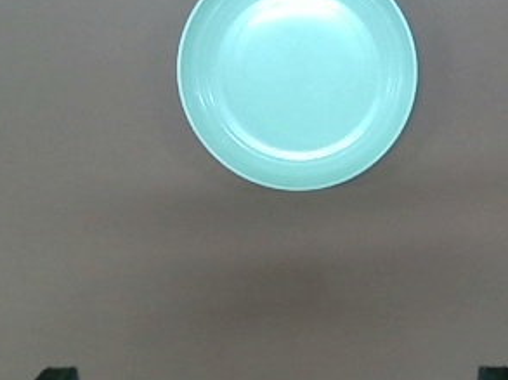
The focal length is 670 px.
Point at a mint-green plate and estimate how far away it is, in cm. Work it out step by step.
Position in the image: (295, 49)
Edge pixels: (177, 71), (416, 71)
Apparent size = 416 - 177 = 239 px
True size ≈ 19.7 cm
Depth = focal length × true size / apparent size = 670 × 19.7 / 239 = 55.2 cm
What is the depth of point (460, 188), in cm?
59.3
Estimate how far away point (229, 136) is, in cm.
57.2
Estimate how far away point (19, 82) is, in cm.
57.7
